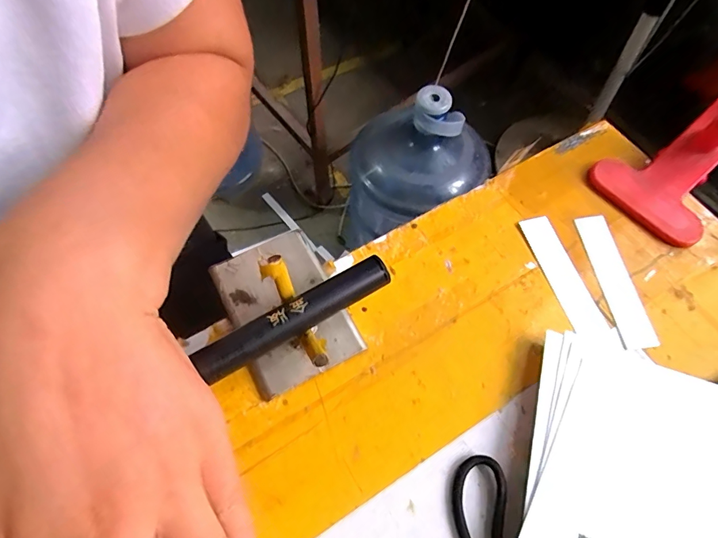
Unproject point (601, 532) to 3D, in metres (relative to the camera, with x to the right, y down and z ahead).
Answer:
(0.105, 0.114, 0.187)

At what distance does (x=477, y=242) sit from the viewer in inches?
10.28

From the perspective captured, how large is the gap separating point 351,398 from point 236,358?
6.3cm

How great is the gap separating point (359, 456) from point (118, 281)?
0.133 m

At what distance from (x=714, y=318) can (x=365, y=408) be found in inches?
8.04

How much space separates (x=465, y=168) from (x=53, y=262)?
71.1cm

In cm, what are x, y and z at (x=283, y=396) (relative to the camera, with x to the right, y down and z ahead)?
(-3.8, 6.4, 21.5)

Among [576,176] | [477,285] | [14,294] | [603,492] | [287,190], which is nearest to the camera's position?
[14,294]

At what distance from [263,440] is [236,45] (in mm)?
233

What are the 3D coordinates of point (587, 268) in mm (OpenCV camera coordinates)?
(135, -1, 255)

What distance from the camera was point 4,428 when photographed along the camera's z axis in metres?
0.127

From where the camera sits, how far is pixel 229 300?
232 mm

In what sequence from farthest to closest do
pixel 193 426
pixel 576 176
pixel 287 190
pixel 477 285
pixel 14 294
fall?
pixel 287 190 > pixel 576 176 > pixel 477 285 > pixel 193 426 > pixel 14 294

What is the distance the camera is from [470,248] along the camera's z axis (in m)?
0.258

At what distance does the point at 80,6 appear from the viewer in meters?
0.188

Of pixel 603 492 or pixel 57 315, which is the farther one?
pixel 603 492

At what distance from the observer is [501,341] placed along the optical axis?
234mm

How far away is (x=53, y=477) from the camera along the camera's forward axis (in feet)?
0.419

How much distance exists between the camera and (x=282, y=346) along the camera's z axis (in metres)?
0.221

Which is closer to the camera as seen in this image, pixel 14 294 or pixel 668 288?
pixel 14 294

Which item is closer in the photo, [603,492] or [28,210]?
[28,210]

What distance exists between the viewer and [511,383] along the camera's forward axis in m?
0.223
